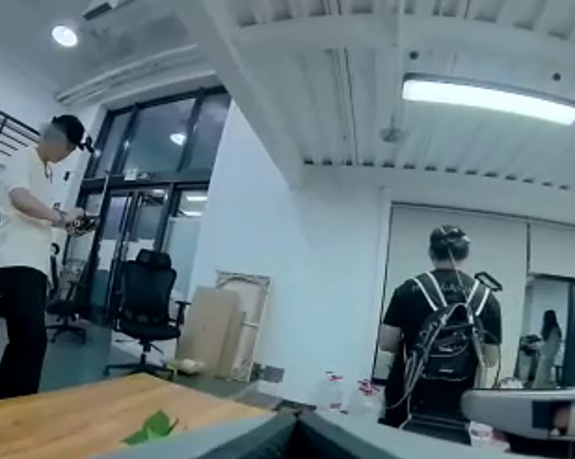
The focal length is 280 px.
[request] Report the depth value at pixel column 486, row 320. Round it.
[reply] 99 centimeters.
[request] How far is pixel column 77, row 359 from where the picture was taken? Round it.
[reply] 231 centimeters.
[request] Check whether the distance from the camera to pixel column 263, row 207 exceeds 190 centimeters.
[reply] Yes.
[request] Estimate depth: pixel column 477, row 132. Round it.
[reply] 232 centimeters.
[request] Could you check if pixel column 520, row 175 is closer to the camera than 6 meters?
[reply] Yes.
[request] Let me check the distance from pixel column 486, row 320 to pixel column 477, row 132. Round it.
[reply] 209 centimeters.
